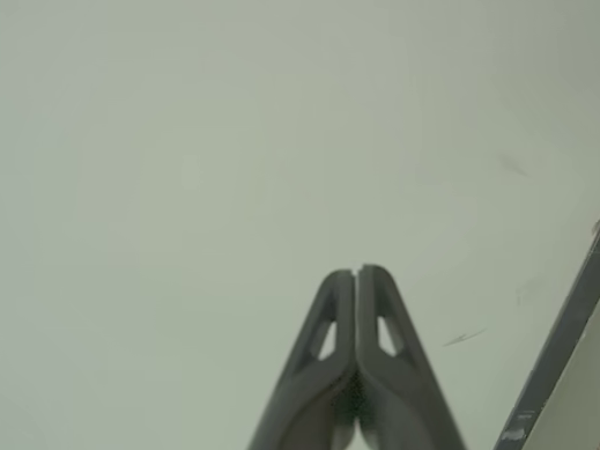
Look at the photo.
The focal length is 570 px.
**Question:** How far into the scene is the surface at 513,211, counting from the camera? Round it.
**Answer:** Roughly 63 centimeters from the viewpoint.

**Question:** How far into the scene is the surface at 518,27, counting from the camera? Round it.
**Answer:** Roughly 52 centimeters from the viewpoint.

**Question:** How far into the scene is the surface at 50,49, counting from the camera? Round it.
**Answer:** Roughly 48 centimeters from the viewpoint.

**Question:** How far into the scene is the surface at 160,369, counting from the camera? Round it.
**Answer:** Roughly 69 centimeters from the viewpoint.

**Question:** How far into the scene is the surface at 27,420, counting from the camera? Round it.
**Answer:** Roughly 68 centimeters from the viewpoint.

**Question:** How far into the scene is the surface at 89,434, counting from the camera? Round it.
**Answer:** Roughly 71 centimeters from the viewpoint.

